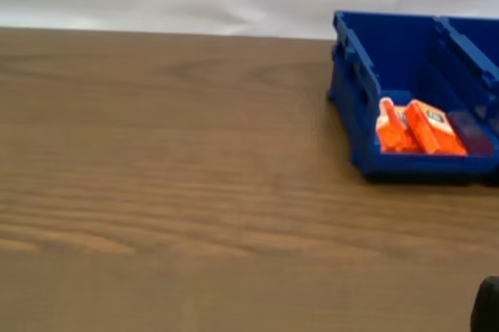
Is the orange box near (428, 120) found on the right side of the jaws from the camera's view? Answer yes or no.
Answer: yes
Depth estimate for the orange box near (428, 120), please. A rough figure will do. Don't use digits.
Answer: three hundred eighty-nine millimetres
